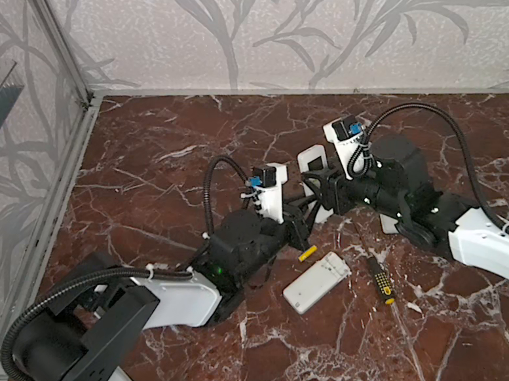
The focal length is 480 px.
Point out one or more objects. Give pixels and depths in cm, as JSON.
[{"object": "black yellow screwdriver", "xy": [384, 285], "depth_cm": 89.7}]
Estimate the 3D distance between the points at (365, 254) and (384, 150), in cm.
37.6
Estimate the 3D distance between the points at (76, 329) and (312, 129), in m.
0.787
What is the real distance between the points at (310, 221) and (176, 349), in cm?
33.2
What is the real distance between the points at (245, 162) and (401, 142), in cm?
52.4
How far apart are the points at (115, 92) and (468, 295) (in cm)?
97.8
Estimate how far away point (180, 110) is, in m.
1.218
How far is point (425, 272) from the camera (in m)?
0.941
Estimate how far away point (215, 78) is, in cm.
126.5
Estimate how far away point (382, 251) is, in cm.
96.9
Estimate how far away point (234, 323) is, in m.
0.877
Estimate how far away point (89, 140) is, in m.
1.162
